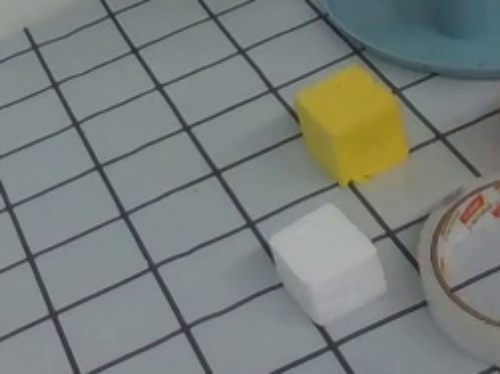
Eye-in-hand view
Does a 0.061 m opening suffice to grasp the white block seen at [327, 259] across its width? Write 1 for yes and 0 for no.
1
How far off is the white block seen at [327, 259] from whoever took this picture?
That's 475 mm.
